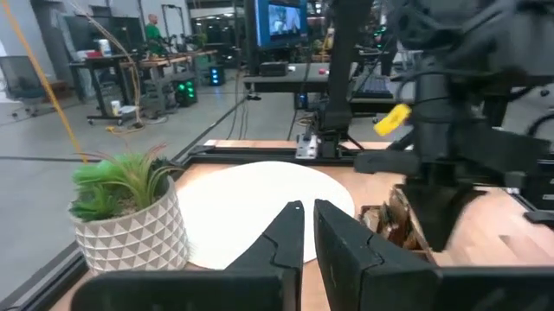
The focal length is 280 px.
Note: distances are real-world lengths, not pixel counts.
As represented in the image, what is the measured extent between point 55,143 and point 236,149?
4.114 metres

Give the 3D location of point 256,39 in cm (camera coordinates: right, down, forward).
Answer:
(-9.3, -48.7, 114.2)

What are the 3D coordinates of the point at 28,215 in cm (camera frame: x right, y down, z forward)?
(-200.9, 45.8, 221.8)

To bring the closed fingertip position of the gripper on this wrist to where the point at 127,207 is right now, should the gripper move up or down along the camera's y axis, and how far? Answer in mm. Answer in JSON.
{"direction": "down", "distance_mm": 42}

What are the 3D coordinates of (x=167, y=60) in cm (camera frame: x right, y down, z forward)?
(-196.5, -173.0, 489.9)

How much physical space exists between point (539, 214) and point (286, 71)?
1029 mm

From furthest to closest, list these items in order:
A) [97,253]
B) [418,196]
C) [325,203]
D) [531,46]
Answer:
[97,253] > [418,196] > [531,46] > [325,203]

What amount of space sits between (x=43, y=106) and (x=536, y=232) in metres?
6.912

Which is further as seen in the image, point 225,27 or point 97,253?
point 225,27

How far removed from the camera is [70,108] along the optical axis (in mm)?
5348

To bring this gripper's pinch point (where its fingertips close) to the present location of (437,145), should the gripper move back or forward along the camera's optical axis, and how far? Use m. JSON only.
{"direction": "forward", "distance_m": 0.162}

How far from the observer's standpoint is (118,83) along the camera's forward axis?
4708mm

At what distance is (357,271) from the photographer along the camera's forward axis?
61 mm

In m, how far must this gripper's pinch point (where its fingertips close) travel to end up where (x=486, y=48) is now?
0.220

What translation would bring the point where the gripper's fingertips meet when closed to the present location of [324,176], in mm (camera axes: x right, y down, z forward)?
(95, 24, 552)

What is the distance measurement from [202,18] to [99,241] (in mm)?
5866

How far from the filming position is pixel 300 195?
1.927ft

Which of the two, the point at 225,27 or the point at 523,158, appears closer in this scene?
the point at 523,158

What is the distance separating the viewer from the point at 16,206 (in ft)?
7.755

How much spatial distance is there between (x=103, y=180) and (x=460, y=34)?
0.413 m

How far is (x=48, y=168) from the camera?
3062 millimetres

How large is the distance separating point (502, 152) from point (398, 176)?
1.397ft

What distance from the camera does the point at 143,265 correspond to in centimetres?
35.3

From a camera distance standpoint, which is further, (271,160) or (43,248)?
(43,248)

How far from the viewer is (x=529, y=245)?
0.428 meters

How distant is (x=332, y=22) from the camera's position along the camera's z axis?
53.2cm

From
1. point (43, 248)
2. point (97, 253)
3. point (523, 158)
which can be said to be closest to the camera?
point (523, 158)
